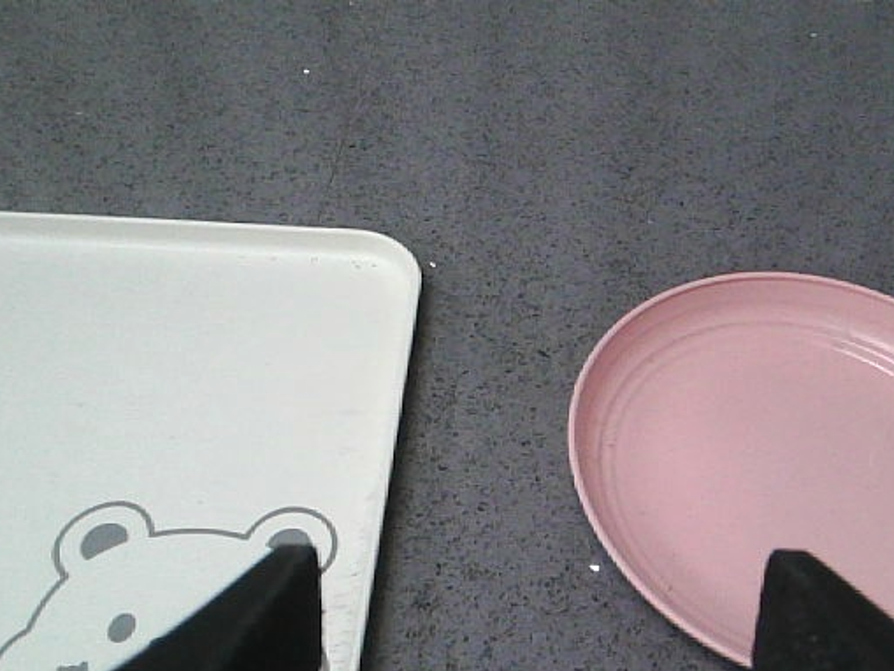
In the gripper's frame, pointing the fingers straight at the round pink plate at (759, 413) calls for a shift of 9.6 cm right and 7.5 cm down.
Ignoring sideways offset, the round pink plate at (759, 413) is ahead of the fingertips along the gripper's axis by 25.0 cm.
